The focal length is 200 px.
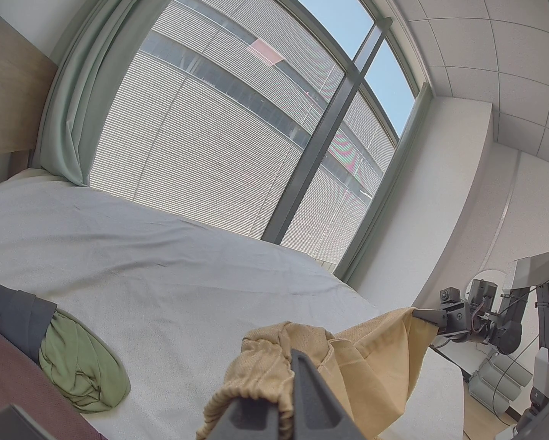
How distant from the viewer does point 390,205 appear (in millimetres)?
2025

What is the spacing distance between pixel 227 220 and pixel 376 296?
65.62 inches

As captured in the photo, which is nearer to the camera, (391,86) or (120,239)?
(120,239)

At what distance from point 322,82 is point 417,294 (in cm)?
208.3

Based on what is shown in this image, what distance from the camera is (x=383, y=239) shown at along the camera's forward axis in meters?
1.98

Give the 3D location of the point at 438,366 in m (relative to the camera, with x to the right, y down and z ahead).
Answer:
(0.735, 0.623, 0.557)

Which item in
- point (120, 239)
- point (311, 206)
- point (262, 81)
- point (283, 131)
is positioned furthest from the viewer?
point (311, 206)

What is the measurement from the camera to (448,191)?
5.319ft

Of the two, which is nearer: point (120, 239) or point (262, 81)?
point (120, 239)

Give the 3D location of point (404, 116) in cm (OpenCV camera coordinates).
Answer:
(154.0, -129.9, 201.7)

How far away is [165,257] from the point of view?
0.56 meters

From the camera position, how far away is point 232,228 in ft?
4.74

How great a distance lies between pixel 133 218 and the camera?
707mm

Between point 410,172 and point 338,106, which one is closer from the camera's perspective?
point 338,106

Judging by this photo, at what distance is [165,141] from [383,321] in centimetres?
124.2

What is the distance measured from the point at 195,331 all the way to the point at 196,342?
0.098 feet

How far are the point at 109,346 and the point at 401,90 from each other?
2.94 metres

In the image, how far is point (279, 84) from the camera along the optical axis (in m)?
1.28

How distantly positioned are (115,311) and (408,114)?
3016mm

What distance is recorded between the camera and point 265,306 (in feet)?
1.84

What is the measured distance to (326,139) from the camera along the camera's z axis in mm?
1488

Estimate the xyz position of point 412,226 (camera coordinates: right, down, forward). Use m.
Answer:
(1.433, 0.033, 1.794)

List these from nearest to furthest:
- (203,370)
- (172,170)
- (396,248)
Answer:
(203,370) → (172,170) → (396,248)
